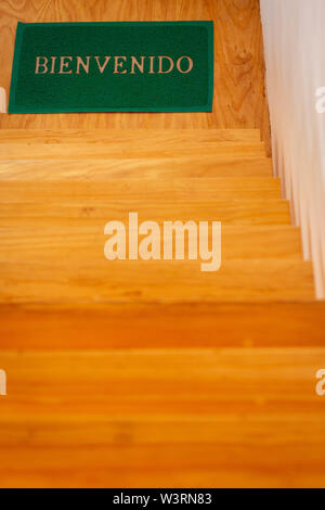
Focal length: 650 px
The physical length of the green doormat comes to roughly 0.69 metres.
